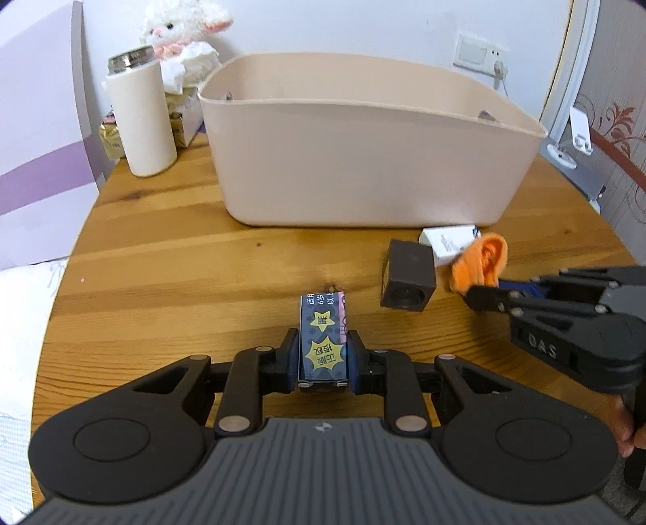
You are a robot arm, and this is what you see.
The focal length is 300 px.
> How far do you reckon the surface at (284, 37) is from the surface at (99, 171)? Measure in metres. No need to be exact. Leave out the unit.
0.45
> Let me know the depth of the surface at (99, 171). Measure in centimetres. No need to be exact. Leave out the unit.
46
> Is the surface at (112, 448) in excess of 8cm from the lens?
No
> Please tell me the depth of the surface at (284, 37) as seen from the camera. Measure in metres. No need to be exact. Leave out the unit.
0.45
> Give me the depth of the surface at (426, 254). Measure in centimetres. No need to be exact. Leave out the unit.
21
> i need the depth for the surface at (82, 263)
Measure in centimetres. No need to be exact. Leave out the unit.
22
